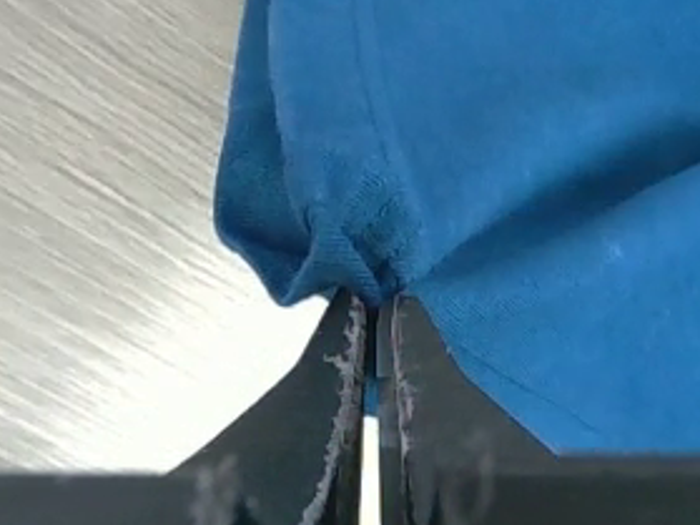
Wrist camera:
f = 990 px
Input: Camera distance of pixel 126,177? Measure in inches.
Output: The depth is 13.3 in.
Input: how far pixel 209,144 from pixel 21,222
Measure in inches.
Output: The distance is about 2.7 in.
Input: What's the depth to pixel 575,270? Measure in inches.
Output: The camera is 13.3 in from pixel 575,270.
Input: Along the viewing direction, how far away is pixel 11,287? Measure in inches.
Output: It's about 13.3 in away.
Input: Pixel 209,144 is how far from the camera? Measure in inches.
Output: 13.4 in.
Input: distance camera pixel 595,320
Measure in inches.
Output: It's roughly 13.6 in from the lens.
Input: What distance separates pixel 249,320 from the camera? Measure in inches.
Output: Looks like 14.0 in.
